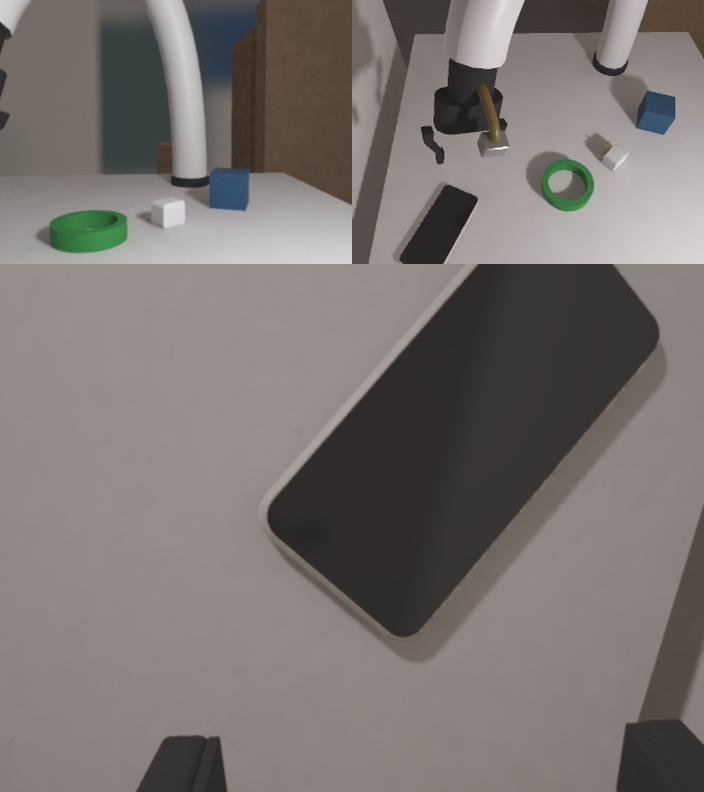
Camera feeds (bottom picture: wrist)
Tell me how far into the scene the phone @ <461, 427> sits, measured from the camera.
1. 0.105 m
2. 0.213 m
=> 2
Tell me how far into the scene the surface at <268, 430> sits, measured from the camera.
1. 0.203 m
2. 0.140 m
=> 1
Tell me how far into the scene the surface at <393, 776> sits, measured from the camera.
1. 0.058 m
2. 0.235 m
3. 0.117 m
4. 0.471 m
=> 2
Tell me how far into the scene the surface at <31, 453> sits, measured from the camera.
1. 0.185 m
2. 0.673 m
3. 0.352 m
=> 1
Tell me how far into the scene the surface at <436, 534> sits, measured from the camera.
1. 0.150 m
2. 0.216 m
3. 0.451 m
4. 0.312 m
=> 2
Tell me how far into the scene the surface at <171, 584> sits, measured from the camera.
1. 0.202 m
2. 0.051 m
3. 0.102 m
=> 1
Would you say the surface at <448, 375> sits under 0.4 m away from the camera?
1. No
2. Yes
=> 2
Depth of the surface at <508, 294> from the viewer?
1. 0.211 m
2. 0.072 m
3. 0.123 m
=> 1
